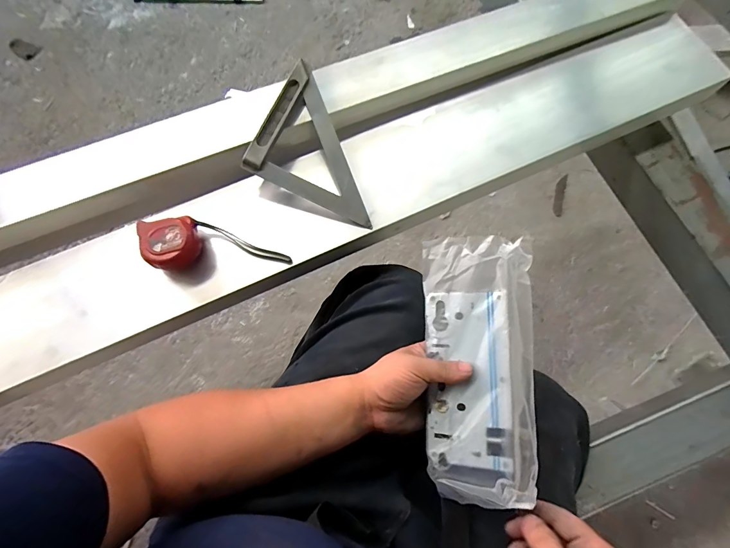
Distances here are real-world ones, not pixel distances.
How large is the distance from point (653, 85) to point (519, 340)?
513 millimetres

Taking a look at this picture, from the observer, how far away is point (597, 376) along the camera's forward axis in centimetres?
89.2

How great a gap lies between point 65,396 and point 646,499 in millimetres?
1361

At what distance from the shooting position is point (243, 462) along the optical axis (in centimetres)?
34.0

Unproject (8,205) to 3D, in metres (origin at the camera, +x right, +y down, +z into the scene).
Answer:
(-0.468, -0.090, 0.479)

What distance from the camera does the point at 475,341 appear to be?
1.237ft

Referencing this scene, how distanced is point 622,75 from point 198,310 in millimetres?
728

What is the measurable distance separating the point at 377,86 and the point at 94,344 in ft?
1.668

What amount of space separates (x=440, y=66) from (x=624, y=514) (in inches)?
38.66

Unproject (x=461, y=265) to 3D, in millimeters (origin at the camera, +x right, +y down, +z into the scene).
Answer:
(104, -9, 394)

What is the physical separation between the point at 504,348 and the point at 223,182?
0.432 metres

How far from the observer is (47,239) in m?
0.512

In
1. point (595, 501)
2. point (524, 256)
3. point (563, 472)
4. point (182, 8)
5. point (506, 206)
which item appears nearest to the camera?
point (524, 256)

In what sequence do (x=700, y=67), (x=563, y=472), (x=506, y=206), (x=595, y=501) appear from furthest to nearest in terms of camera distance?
(x=506, y=206), (x=700, y=67), (x=595, y=501), (x=563, y=472)

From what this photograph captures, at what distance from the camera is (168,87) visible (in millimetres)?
1158

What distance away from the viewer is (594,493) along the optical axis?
0.512 m

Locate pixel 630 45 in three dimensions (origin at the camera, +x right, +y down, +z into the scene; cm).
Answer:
(43.0, -37.1, 59.4)

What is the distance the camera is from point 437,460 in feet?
1.222

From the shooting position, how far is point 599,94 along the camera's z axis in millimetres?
567

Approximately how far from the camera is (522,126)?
0.548 m

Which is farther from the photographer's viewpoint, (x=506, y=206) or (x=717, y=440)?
(x=506, y=206)

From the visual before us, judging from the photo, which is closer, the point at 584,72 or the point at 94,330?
the point at 94,330
